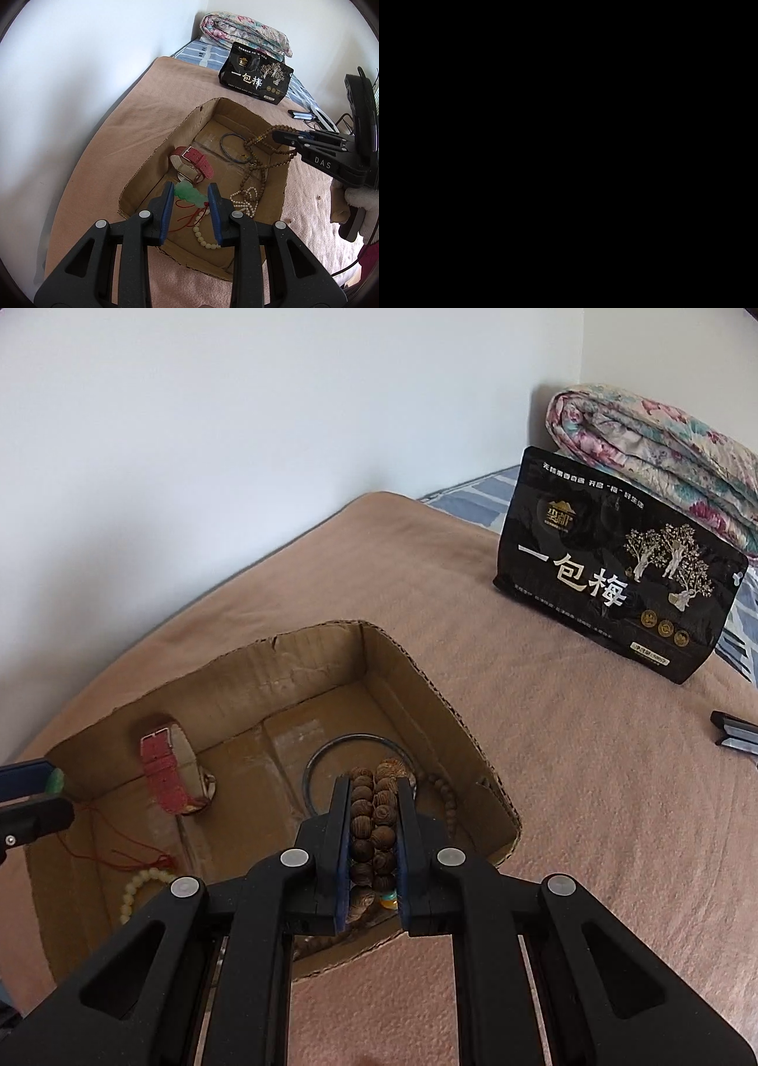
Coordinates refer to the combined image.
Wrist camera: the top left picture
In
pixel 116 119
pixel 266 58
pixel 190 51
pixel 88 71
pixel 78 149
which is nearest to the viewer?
pixel 88 71

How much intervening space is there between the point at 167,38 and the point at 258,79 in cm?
38.8

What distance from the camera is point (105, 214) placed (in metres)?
0.166

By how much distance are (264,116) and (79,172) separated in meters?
0.455

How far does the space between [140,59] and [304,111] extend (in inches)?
26.43

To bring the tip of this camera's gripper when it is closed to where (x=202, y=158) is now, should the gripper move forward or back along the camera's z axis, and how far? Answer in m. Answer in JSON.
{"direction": "forward", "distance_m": 0.051}

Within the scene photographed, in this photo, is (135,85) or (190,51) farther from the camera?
(190,51)

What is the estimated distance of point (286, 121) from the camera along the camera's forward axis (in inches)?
15.48

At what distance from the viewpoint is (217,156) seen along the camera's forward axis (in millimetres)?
250

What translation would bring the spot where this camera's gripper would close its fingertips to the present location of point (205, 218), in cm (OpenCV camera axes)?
(2.1, 5.9, 5.4)

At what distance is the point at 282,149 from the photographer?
239 mm

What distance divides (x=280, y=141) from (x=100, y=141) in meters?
0.287

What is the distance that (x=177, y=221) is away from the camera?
6.98 inches

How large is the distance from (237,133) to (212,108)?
7.5 centimetres

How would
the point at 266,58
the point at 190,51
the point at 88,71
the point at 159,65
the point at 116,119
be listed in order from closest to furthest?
the point at 88,71, the point at 116,119, the point at 266,58, the point at 159,65, the point at 190,51

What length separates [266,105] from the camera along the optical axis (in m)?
0.416

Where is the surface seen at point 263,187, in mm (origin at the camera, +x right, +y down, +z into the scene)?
(129, 66, 228)

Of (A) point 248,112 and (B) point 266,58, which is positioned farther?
(B) point 266,58

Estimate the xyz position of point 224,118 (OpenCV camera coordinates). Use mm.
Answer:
(71, -65, 293)

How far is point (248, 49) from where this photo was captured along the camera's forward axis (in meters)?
0.325

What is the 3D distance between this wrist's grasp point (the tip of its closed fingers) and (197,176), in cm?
7.5

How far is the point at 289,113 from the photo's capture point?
0.433 m

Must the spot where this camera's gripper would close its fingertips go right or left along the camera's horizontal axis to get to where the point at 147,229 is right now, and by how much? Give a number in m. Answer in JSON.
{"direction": "left", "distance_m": 0.023}

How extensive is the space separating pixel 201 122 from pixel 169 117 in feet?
0.223

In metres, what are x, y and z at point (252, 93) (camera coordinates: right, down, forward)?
(0.202, -0.182, 0.417)

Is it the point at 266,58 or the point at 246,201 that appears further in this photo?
the point at 266,58

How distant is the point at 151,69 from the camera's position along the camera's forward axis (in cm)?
39.6
